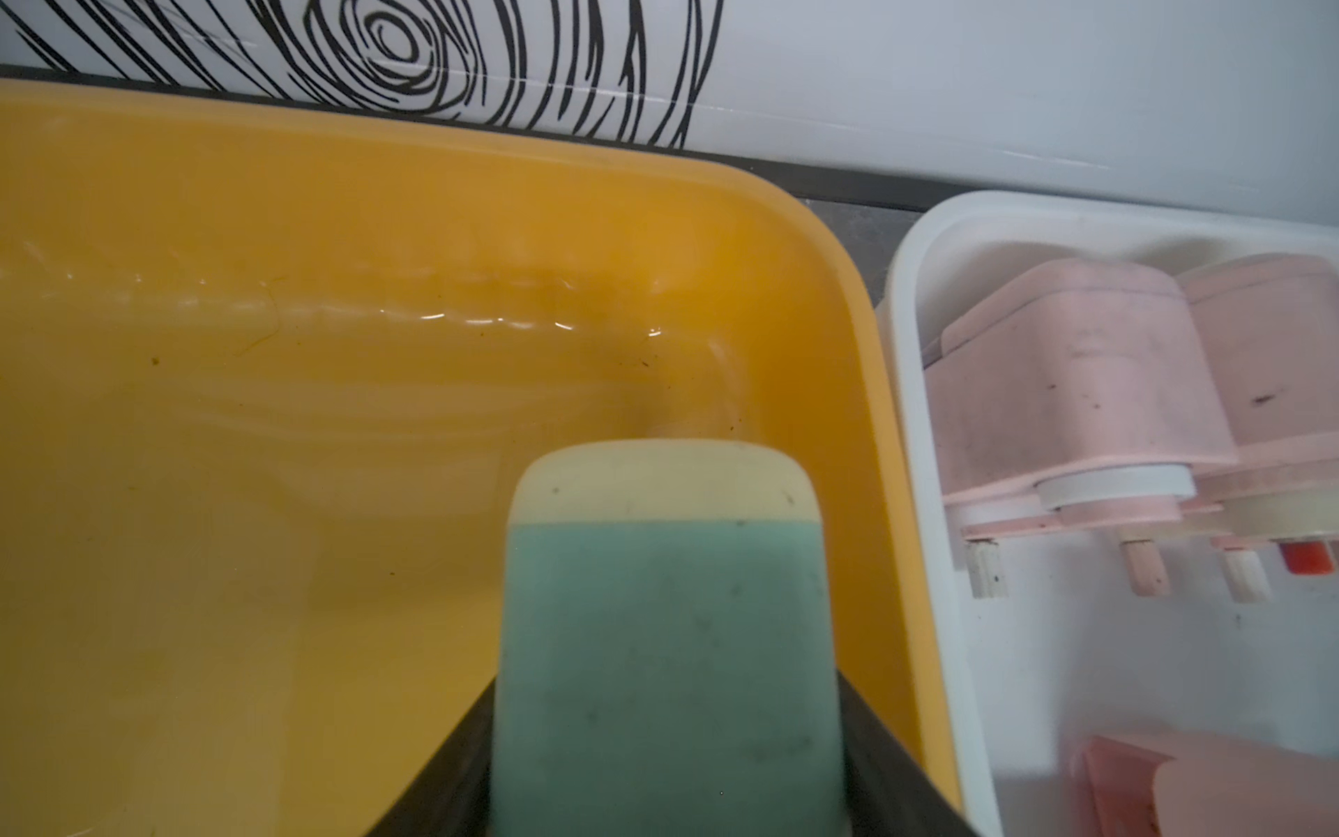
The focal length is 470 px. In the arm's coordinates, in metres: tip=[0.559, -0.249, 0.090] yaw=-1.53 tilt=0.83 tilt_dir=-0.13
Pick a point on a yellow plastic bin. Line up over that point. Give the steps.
Yellow plastic bin: at (291, 470)
Going straight down, the gripper lands at: (665, 687)
Gap right in the image ≈ -0.120 m
Gap up in the image ≈ 0.057 m
Image right, in the arm's axes = (cos(yaw), sin(yaw)) = (cos(-1.53), sin(-1.53)) = (0.041, -0.999)
Image up, in the arm's axes = (-sin(yaw), cos(yaw)) = (0.999, 0.041)
Move = gap right * image right + gap up * image up = -0.120 * (0.041, -0.999) + 0.057 * (0.999, 0.041) = (0.052, 0.122) m
Goal = tip + move = (0.559, -0.249) + (0.052, 0.122) = (0.611, -0.127) m
Distance to move = sqrt(0.052^2 + 0.122^2) = 0.133 m
Lined up before the move (within 0.02 m)? 0.133 >= 0.02, so no
